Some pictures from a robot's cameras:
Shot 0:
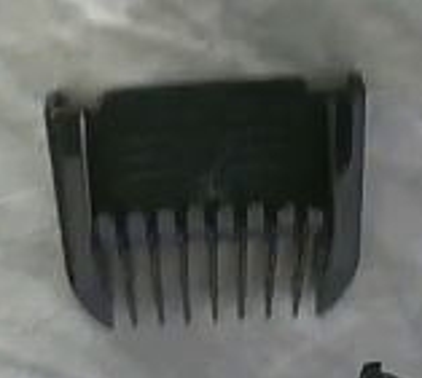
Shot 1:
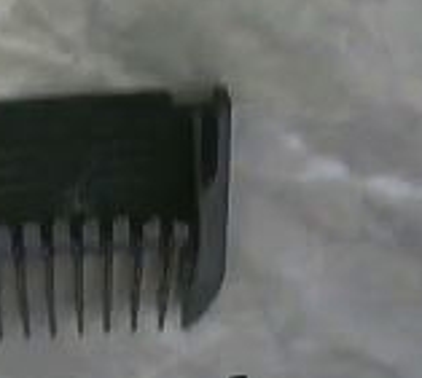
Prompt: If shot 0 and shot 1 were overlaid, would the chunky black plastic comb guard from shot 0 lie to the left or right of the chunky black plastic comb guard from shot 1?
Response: Right.

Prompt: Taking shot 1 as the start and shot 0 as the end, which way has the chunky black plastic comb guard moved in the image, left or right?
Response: Right.

